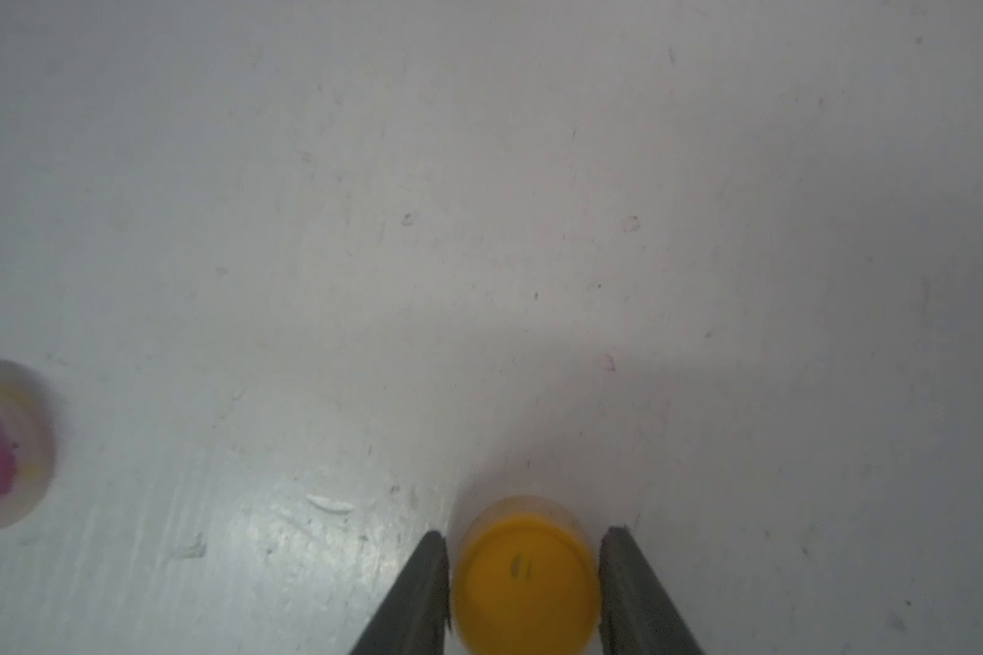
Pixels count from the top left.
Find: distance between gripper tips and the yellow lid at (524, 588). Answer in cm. 0.8
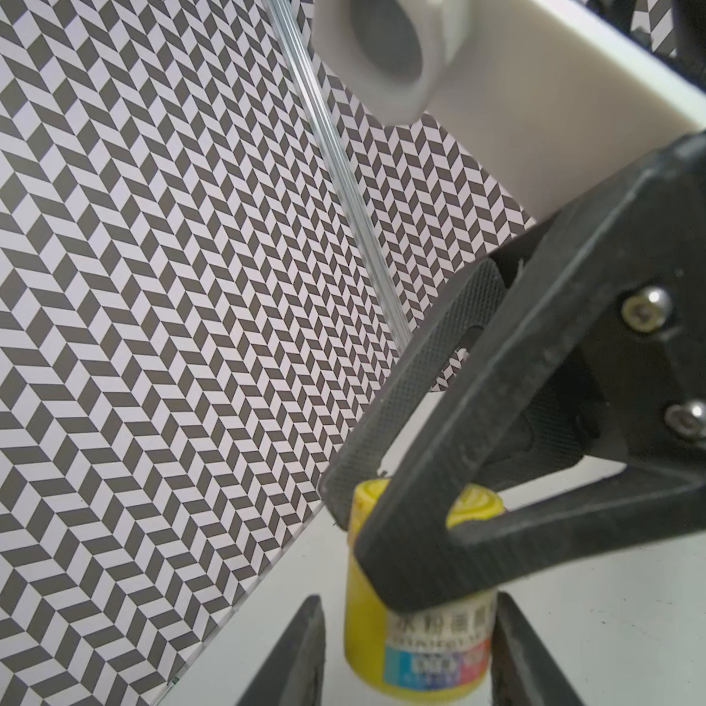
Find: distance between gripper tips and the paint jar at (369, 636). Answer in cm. 1.6
